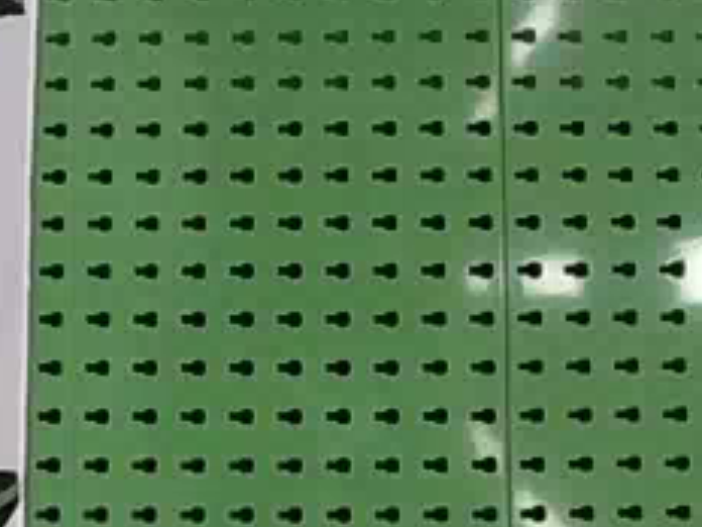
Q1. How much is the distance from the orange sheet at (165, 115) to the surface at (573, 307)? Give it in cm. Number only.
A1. No orange sheet in this image

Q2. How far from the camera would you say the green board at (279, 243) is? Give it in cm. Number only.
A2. 67.7

